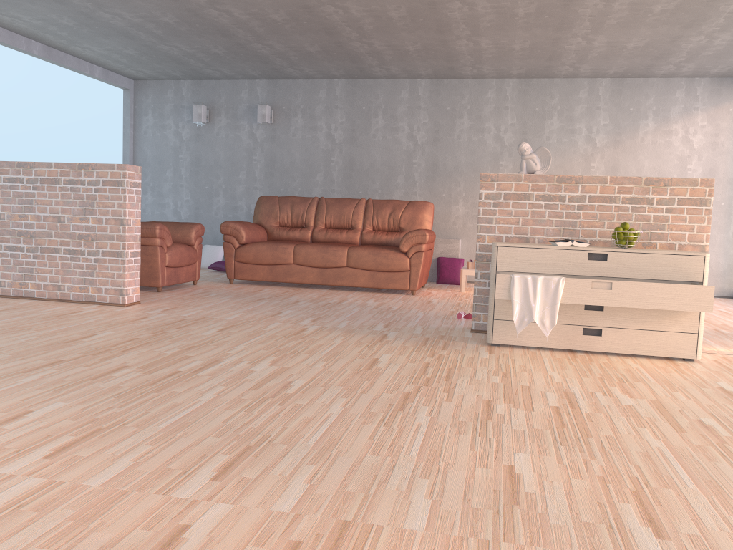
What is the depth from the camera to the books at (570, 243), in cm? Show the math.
Edge pixels: (551, 242), (589, 243)
Real size across the line of sight: about 22.9 cm
Size in the image = sqrt((589 - 551)^2 + (243 - 242)^2) = 38 px
Focal length: about 630 px
Depth = focal length * real size / size in the image = 630 * 22.9 / 38 = 379.7 cm
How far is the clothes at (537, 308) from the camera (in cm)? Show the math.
Edge pixels: (545, 275), (545, 337)
Real size across the line of sight: about 34.5 cm
Size in the image = 337 - 275 = 62 px
Depth = focal length * real size / size in the image = 630 * 34.5 / 62 = 350.6 cm
